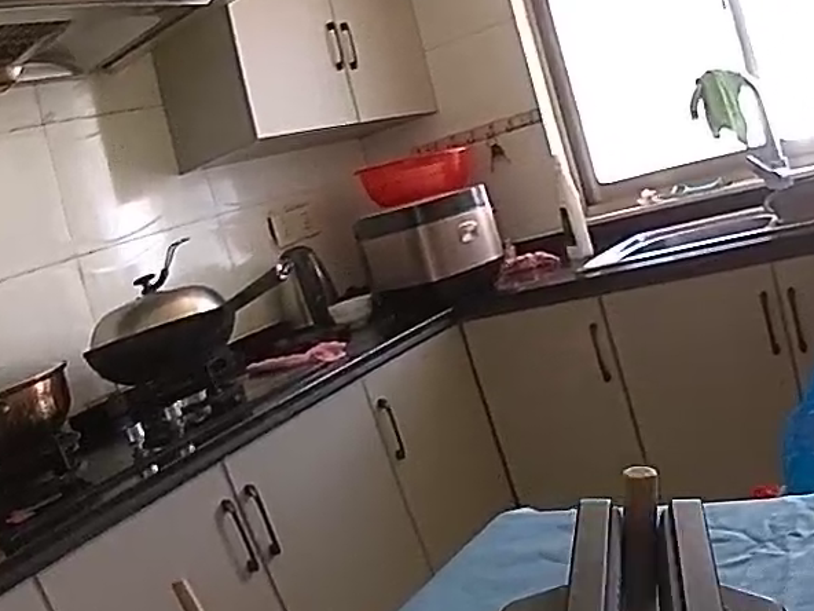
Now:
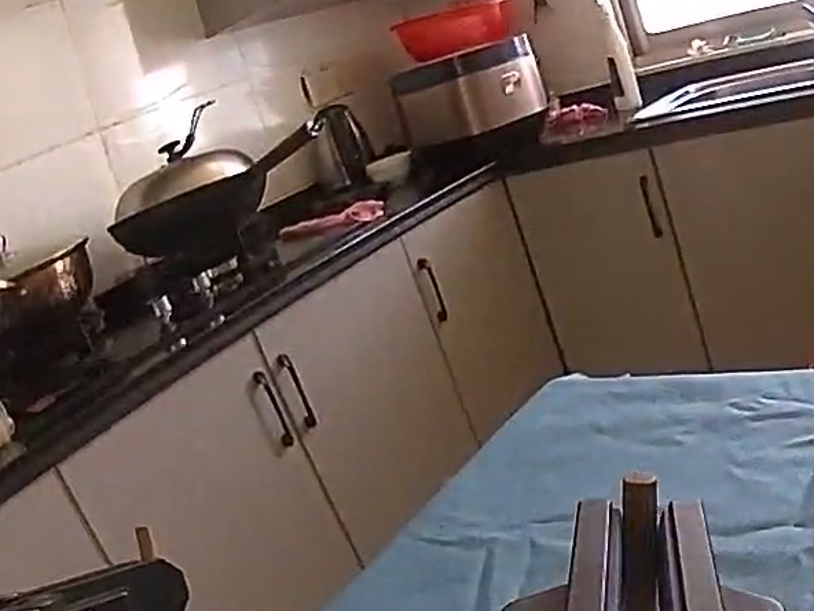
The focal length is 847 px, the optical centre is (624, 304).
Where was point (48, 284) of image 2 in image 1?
[29, 403]
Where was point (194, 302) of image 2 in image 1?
[166, 430]
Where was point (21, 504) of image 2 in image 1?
[0, 608]
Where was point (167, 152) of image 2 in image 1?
[141, 284]
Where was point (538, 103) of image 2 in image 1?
[494, 252]
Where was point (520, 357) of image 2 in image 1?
[474, 493]
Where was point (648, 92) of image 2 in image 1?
[598, 242]
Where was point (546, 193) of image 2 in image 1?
[500, 338]
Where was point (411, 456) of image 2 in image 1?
[370, 586]
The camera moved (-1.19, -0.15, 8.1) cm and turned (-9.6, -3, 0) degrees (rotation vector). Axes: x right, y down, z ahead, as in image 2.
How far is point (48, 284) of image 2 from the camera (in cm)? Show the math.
In image 1: (29, 403)
Lens distortion: too large to triangulate
Estimated depth ≈ 102.8 cm
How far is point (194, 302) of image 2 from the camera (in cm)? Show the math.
In image 1: (166, 430)
Lens distortion: too large to triangulate
Estimated depth ≈ 123.2 cm
